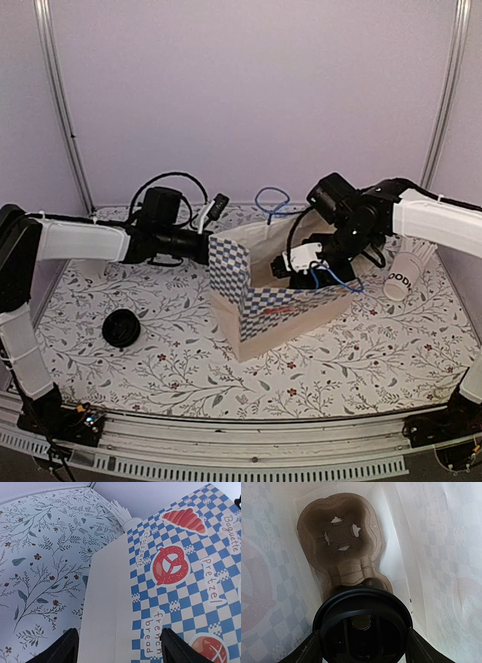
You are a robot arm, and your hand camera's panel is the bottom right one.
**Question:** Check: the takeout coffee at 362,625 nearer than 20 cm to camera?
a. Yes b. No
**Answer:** a.

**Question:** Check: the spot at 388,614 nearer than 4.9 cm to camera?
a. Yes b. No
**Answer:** b.

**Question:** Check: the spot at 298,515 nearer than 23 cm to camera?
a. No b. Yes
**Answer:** b.

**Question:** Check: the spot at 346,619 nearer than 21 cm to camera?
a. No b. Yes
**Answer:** b.

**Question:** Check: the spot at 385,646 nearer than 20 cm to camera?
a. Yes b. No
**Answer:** a.

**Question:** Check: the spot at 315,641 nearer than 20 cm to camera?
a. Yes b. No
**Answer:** a.

